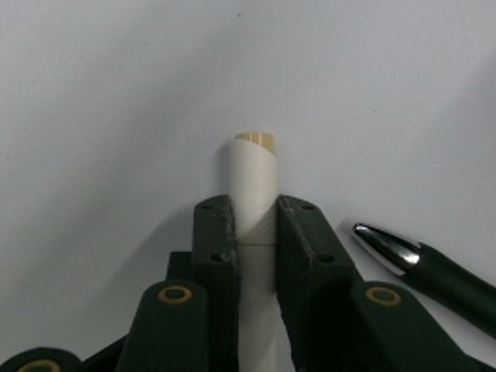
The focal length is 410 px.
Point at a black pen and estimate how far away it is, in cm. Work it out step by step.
Position in the image: (478, 295)
Opposite edges: (471, 323), (493, 288)
Apparent size = sqrt((493 - 471)^2 + (323 - 288)^2) = 41 px
Actual size ≈ 1.0 cm
Depth = focal length * actual size / apparent size = 410 * 1.0 / 41 = 10.0 cm
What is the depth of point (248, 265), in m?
0.093
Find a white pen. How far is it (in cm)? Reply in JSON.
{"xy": [254, 203], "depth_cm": 9.2}
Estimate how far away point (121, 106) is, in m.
0.114
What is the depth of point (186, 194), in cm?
11.2
